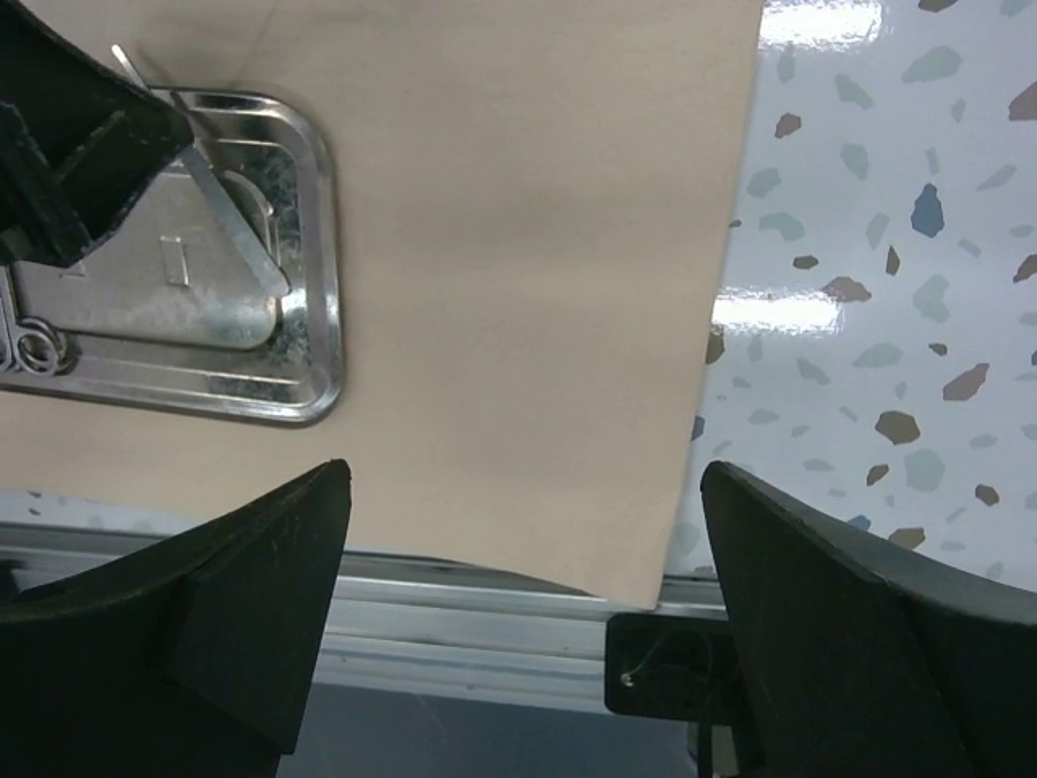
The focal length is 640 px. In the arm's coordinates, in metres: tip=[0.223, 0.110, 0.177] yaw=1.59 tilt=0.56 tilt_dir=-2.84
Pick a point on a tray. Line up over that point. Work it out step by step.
Tray: at (167, 316)
Spot straight below the gripper: (588, 320)
Gap right in the image ≈ -0.221 m
Gap up in the image ≈ -0.006 m
Image right, in the arm's axes = (cos(yaw), sin(yaw)) = (cos(1.59), sin(1.59)) = (-0.019, 1.000)
Image up, in the arm's axes = (-sin(yaw), cos(yaw)) = (-1.000, -0.019)
Move = gap right × image right + gap up × image up = -0.221 × (-0.019, 1.000) + (-0.006) × (-1.000, -0.019) = (0.010, -0.221) m
Target = tip + move = (0.223, 0.110) + (0.010, -0.221) = (0.233, -0.111) m
Length of the move = √(0.010² + (-0.221)²) = 0.221 m
Lined up before the move (within 0.02 m)? 0.221 ≥ 0.02, so no
